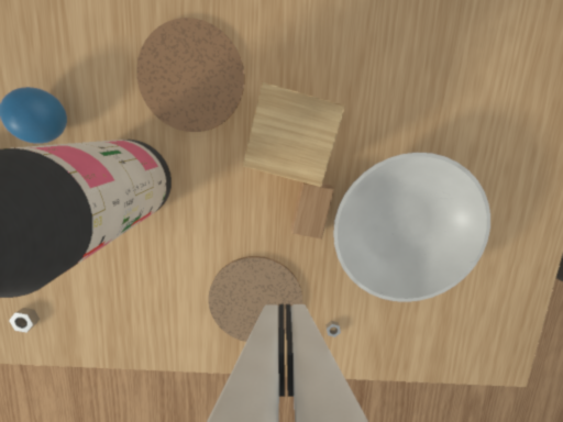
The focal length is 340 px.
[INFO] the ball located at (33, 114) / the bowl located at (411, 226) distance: 32 centimeters
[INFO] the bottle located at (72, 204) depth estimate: 16 centimeters
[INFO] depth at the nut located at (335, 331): 33 centimeters
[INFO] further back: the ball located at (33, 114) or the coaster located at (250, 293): The coaster
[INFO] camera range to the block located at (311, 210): 28 centimeters
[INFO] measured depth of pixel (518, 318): 33 centimeters
